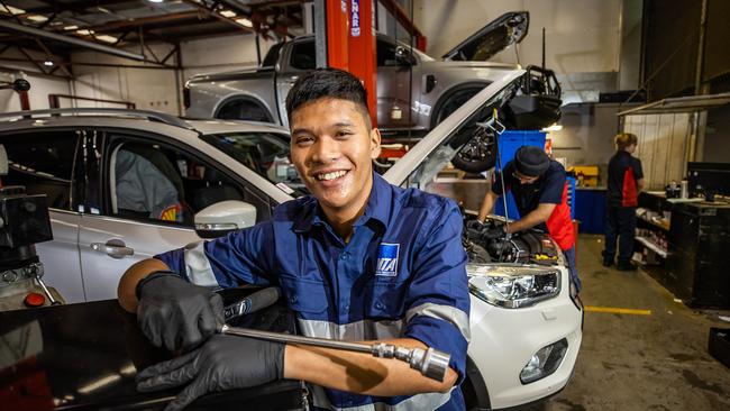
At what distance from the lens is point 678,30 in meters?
7.25

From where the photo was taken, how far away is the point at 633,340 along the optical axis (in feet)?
10.8

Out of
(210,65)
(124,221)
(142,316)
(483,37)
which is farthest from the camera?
(210,65)

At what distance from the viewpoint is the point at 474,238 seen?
274cm

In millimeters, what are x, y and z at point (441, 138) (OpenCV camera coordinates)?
(390, -339, 1966)

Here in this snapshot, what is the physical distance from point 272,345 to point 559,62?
10021 millimetres

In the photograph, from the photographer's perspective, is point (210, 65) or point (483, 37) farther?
point (210, 65)

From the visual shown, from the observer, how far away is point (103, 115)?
8.30 ft

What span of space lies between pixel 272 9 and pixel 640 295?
9.39 m

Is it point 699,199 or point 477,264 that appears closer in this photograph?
point 477,264

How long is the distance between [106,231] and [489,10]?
9.39 metres

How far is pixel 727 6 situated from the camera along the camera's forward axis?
18.2ft

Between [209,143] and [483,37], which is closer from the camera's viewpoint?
[209,143]

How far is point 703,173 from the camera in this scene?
161 inches

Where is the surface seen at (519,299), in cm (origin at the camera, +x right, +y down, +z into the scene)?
(69, 42, 172)

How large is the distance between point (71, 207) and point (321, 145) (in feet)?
6.41

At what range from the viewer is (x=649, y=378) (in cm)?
273

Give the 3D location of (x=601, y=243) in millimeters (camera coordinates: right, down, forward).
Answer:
(4159, 662, 6820)

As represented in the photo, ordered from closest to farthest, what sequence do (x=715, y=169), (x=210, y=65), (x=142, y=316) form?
(x=142, y=316) → (x=715, y=169) → (x=210, y=65)

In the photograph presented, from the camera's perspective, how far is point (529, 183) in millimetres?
3449

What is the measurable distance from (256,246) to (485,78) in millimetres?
4310

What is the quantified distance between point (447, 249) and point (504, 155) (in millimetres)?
4567

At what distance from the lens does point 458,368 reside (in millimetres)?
886
